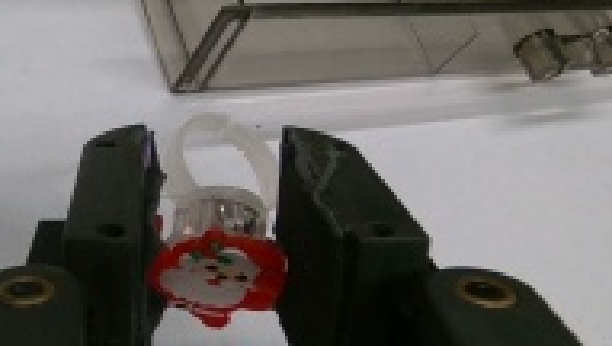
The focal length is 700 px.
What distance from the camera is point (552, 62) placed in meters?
0.199

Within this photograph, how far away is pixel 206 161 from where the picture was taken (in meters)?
0.156

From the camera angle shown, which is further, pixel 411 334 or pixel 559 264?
pixel 559 264

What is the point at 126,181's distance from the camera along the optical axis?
8.7 centimetres

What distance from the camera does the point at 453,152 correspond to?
0.192 m

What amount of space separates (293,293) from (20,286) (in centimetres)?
3.8

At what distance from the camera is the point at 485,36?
18.9cm

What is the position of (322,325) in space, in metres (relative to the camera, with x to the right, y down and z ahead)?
(0.002, 0.018, 0.086)

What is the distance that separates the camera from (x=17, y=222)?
0.127 metres

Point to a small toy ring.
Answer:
[219,277]

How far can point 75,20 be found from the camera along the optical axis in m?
0.157

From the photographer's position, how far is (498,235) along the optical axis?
184mm

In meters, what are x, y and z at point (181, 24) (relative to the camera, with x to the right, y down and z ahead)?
(-0.029, -0.034, 0.158)

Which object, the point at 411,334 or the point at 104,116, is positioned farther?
the point at 104,116

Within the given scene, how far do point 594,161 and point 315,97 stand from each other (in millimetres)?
88

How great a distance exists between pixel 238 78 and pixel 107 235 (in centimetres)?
9.1

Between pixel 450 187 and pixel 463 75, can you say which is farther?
pixel 463 75

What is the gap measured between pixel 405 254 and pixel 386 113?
0.362 feet
